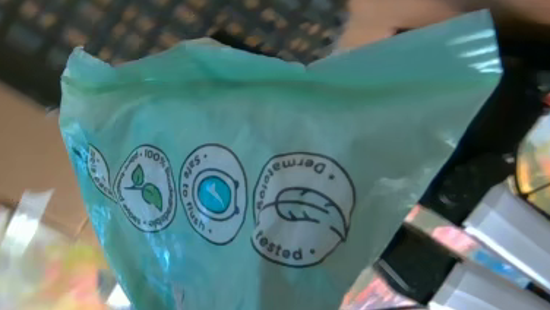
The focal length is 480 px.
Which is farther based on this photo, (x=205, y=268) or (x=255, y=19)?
(x=255, y=19)

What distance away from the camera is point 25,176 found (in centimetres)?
86.3

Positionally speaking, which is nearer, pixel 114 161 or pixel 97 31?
pixel 114 161

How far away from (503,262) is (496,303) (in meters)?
0.05

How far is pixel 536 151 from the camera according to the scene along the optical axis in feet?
4.07

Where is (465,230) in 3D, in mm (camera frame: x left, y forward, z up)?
(-166, 429, -66)

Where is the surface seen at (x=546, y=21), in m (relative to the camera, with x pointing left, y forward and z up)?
(-0.199, 0.375, 0.098)

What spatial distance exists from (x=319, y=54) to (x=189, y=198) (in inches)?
17.10

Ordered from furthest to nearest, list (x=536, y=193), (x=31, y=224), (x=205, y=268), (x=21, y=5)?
1. (x=536, y=193)
2. (x=31, y=224)
3. (x=21, y=5)
4. (x=205, y=268)

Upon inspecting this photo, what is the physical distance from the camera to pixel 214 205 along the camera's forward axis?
7.2 centimetres

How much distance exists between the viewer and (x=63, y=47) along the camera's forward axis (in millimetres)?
391

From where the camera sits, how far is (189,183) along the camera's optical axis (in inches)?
2.93

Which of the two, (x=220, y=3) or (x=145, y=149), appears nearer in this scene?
(x=145, y=149)

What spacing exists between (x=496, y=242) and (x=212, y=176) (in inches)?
16.87

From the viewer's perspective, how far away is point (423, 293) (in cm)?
42.5

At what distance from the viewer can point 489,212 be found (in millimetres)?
425

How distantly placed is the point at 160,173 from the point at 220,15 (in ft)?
1.28

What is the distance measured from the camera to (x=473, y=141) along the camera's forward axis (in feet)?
1.39

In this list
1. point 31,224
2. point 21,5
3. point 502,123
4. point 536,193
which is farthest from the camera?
point 536,193

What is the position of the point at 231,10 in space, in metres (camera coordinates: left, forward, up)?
(0.041, 0.446, 0.133)

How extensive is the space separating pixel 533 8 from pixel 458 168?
0.425 ft

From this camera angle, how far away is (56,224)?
90.5 cm

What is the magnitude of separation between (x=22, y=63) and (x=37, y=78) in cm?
1.6
